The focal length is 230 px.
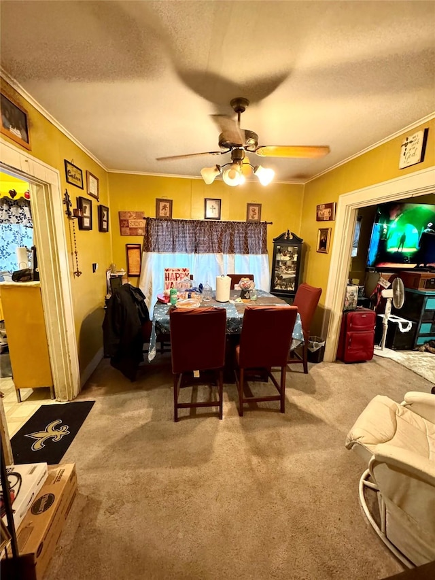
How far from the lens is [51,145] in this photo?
1910mm

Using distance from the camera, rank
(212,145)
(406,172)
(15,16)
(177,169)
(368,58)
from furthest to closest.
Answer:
(177,169) > (212,145) > (406,172) > (368,58) > (15,16)

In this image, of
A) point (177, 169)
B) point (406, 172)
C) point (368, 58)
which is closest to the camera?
point (368, 58)

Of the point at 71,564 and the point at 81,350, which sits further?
the point at 81,350

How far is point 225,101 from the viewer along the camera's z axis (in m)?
1.63

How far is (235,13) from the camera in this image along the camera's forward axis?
3.30 ft

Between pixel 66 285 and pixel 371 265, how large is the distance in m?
3.88

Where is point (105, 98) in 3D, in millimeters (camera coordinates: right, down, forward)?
(-780, -1338, 1613)

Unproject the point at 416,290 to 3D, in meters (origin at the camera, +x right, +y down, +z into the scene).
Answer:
(2.77, 0.00, 3.22)

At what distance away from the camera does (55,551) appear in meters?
1.14

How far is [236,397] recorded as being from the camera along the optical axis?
2309mm

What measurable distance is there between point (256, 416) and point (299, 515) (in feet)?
2.51

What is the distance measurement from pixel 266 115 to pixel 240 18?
0.85 metres

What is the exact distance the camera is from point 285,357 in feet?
6.61

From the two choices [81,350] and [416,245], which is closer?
[81,350]

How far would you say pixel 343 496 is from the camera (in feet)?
4.66

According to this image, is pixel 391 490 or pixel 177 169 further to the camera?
pixel 177 169

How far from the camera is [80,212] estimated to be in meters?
2.38

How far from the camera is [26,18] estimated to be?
1032 mm

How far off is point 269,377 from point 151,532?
1.67 metres

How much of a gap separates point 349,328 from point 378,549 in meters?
2.10

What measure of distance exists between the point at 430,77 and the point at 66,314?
10.2 ft

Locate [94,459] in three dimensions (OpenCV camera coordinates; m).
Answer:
(-0.87, 1.19, 1.62)
